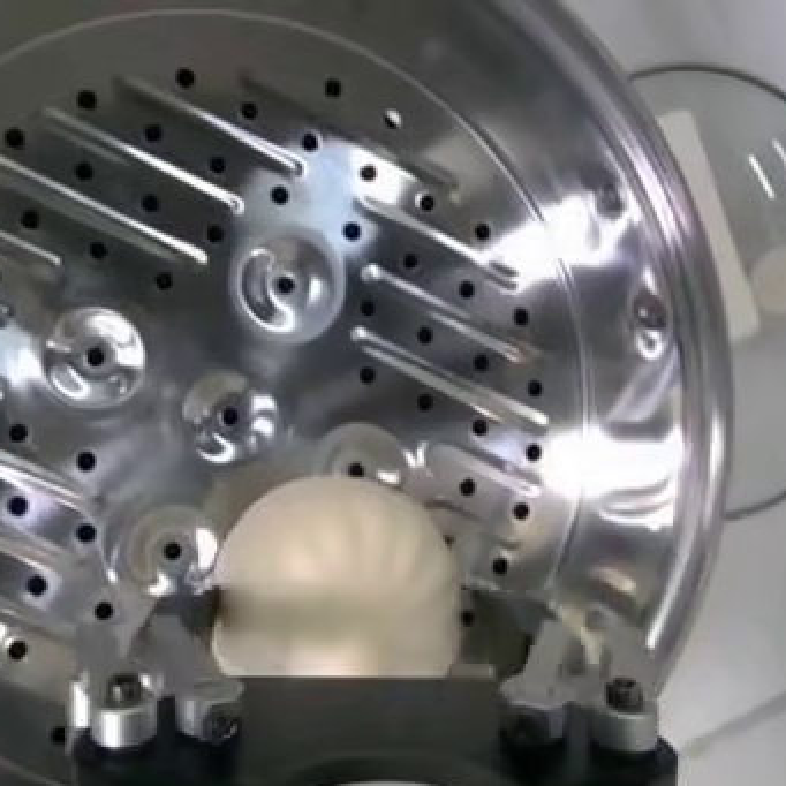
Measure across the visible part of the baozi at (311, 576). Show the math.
True size ≈ 7.5 cm
Opposite edges: (215, 576), (457, 576)
Size in pixels = 457 − 215 = 242 px
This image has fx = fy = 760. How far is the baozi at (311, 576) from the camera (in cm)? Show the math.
Depth = focal length × true size ÷ size in pixels = 760 × 7.5 ÷ 242 = 23.6 cm
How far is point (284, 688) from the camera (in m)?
0.16
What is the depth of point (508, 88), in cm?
25.2
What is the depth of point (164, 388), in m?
0.27
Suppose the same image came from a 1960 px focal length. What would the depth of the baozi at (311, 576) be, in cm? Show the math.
Depth = focal length × true size ÷ size in pixels = 1960 × 7.5 ÷ 242 = 60.7 cm
